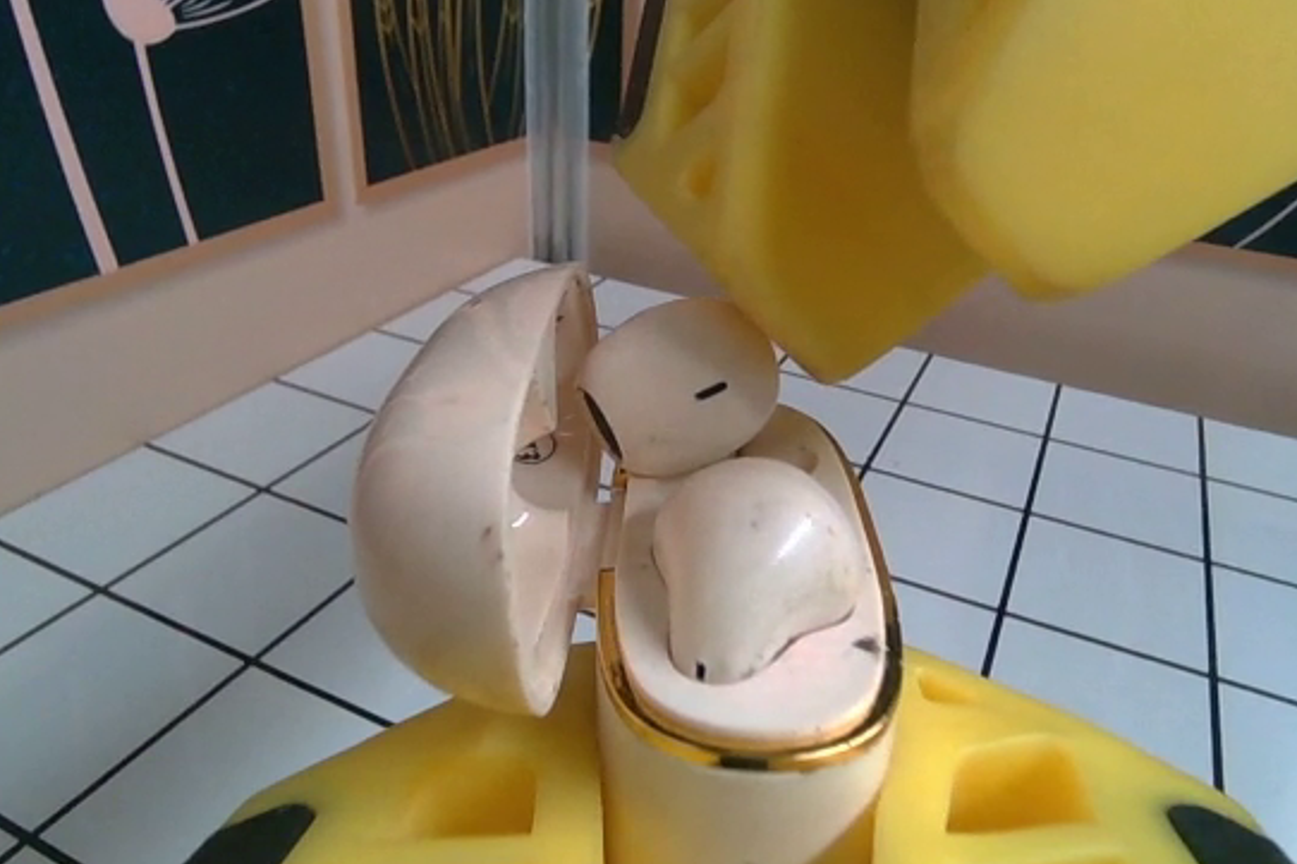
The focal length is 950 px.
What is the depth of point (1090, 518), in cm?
56.5
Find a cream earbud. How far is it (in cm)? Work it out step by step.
Position in the image: (754, 546)
Edge pixels: (665, 581), (859, 549)
Size in pixels = sqrt((859 - 665)^2 + (581 - 549)^2) = 197 px
True size: about 1.4 cm
Depth = focal length * true size / size in pixels = 950 * 1.4 / 197 = 6.8 cm
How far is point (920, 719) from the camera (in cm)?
7.2
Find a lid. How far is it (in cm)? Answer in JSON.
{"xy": [475, 520], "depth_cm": 5.9}
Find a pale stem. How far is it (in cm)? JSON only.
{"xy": [144, 68], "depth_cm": 52.3}
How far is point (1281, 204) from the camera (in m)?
0.677
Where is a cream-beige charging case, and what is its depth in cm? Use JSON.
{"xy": [740, 786], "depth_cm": 5.9}
